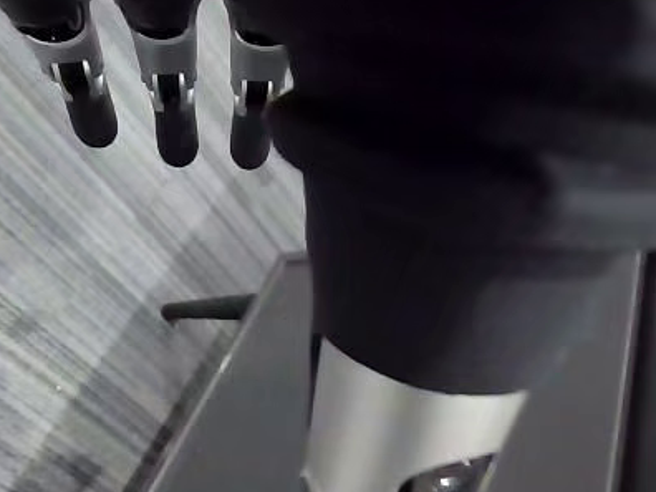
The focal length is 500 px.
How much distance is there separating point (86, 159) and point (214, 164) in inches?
8.39

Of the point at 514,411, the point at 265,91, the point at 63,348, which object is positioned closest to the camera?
the point at 514,411

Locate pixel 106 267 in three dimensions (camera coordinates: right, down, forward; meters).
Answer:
(-0.304, 0.029, 0.655)

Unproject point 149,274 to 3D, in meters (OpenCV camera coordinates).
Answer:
(-0.261, 0.041, 0.703)

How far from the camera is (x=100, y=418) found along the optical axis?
2.102 ft

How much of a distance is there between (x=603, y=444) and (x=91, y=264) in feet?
1.95

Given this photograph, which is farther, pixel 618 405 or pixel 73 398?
pixel 73 398

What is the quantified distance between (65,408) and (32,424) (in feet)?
0.14

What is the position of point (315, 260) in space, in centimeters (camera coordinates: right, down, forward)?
(-0.2, 0.2, 7.1)

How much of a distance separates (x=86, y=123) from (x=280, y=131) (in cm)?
12.5

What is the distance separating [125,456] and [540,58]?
750 mm

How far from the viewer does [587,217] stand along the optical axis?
53 mm

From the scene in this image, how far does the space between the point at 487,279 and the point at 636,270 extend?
294mm

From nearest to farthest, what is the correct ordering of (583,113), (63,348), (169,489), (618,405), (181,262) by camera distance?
1. (583,113)
2. (618,405)
3. (169,489)
4. (63,348)
5. (181,262)

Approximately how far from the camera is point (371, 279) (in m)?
0.06

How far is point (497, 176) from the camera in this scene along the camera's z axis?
51 mm

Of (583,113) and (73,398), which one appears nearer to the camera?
(583,113)

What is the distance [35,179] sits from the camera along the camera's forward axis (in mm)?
588

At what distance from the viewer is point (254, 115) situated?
0.535 feet

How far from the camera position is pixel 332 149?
5.7 centimetres

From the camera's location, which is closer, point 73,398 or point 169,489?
point 169,489

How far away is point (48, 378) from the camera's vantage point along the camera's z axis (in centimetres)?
59.4

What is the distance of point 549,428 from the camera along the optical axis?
0.27 metres
